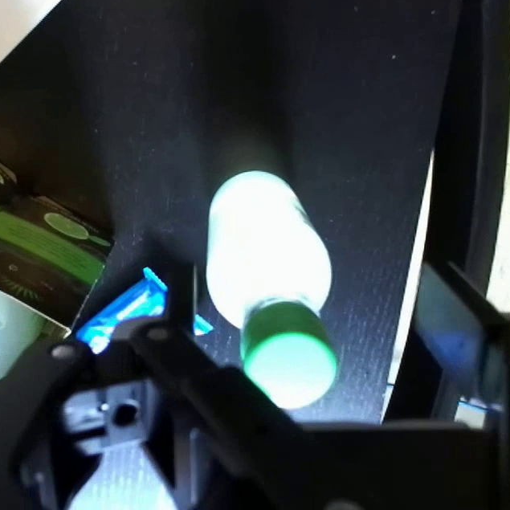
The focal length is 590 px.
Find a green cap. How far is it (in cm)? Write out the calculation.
Location: (291, 360)
Endpoints: (267, 306), (307, 404)
Apparent size = sqrt((307 - 267)^2 + (404 - 306)^2) = 106 px
Real size ≈ 2.9 cm
Distance = focal length * real size / apparent size = 590 * 2.9 / 106 = 16.1 cm
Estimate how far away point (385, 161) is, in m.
0.31
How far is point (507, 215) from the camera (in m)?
1.10
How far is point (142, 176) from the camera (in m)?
0.32
